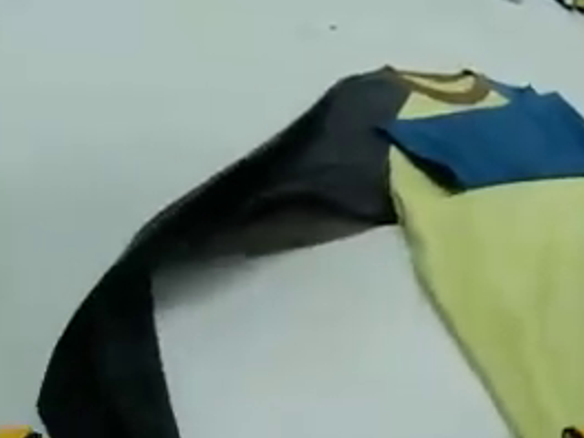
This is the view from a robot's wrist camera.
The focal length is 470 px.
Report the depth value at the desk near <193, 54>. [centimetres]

roughly 43.6 centimetres

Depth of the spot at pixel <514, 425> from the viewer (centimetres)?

roughly 20.9 centimetres

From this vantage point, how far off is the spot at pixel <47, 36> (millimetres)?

roughly 435 millimetres

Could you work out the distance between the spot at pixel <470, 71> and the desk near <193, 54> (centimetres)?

roughly 31.5 centimetres

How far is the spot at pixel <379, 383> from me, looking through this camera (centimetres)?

roughly 22.1 centimetres

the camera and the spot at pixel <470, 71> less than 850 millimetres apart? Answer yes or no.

yes

